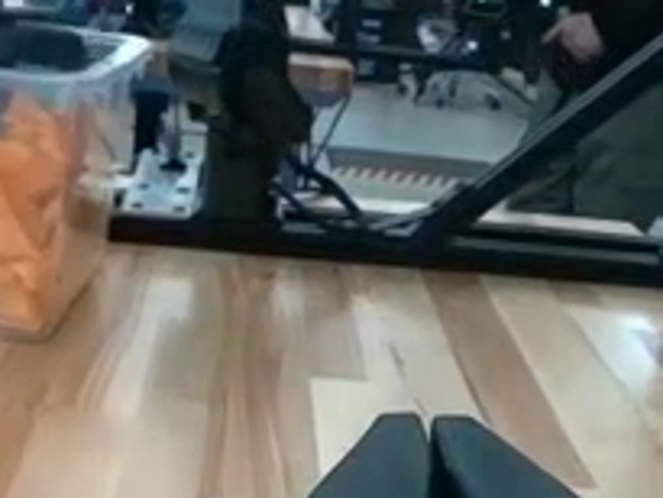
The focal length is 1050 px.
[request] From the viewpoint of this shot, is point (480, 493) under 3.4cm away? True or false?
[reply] false
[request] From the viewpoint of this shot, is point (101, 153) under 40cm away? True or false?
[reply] false
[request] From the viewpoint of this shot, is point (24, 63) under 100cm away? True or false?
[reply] true
